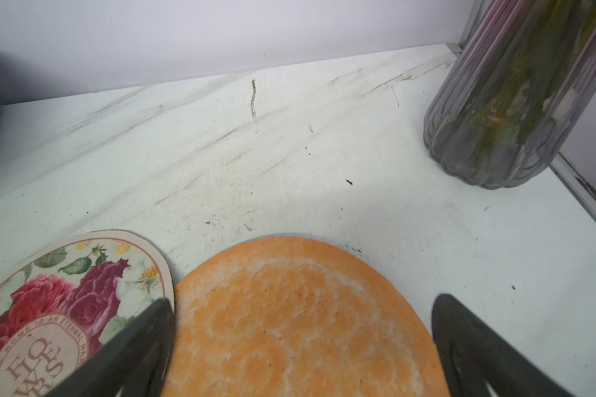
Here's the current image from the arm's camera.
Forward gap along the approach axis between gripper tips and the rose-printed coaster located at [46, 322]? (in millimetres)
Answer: 65 mm
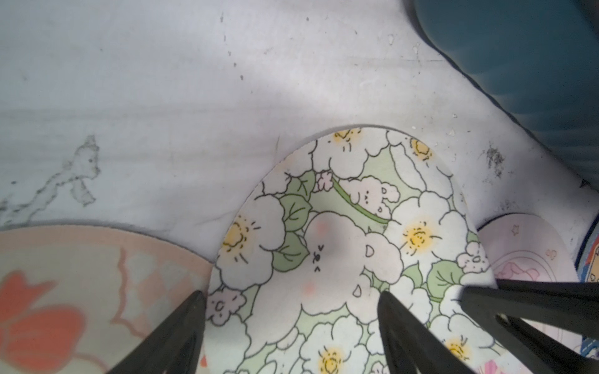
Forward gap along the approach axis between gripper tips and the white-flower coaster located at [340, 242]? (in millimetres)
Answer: 26 mm
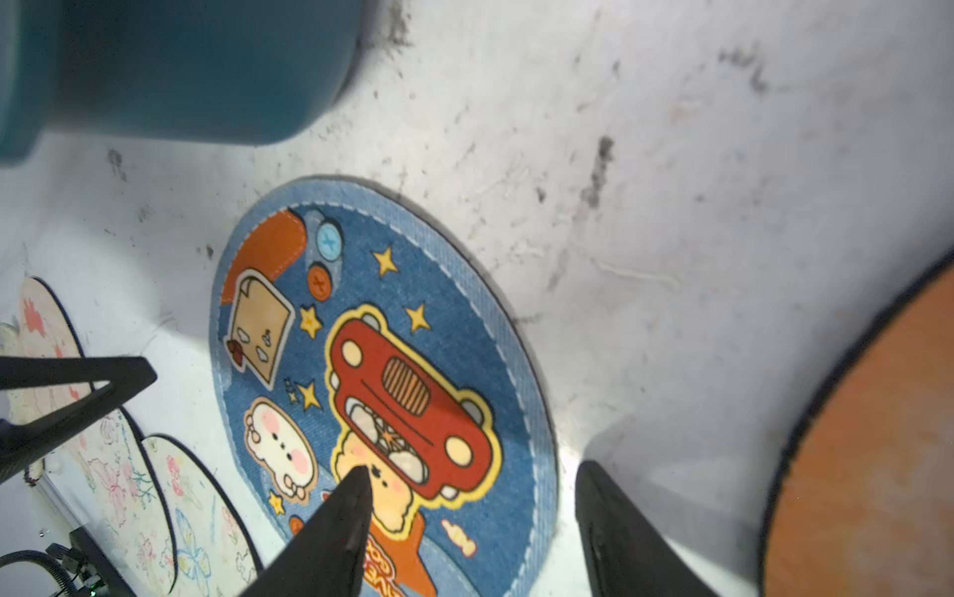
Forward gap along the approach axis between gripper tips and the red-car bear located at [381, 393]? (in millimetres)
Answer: 35 mm
